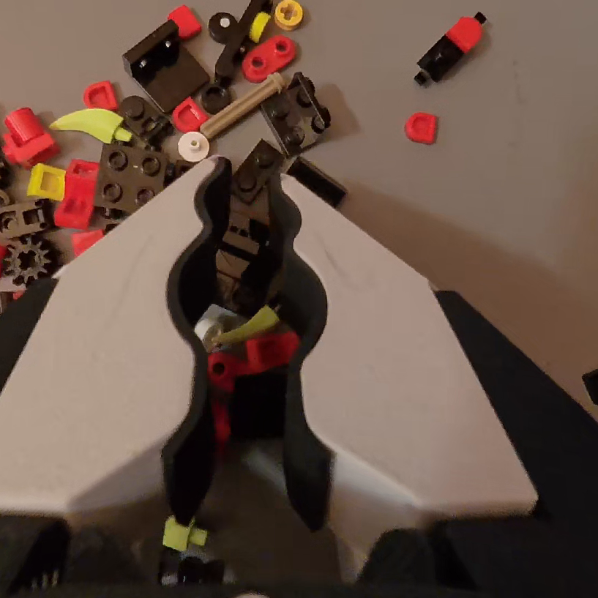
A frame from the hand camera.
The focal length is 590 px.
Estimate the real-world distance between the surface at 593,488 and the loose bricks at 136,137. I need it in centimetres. approximately 12.3 centimetres
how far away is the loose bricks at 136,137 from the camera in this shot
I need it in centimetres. approximately 14.6 centimetres
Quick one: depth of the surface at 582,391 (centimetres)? approximately 17.0 centimetres
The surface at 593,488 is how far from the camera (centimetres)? approximately 7.1 centimetres
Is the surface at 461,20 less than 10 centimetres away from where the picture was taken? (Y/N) N
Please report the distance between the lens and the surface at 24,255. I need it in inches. approximately 5.3 inches
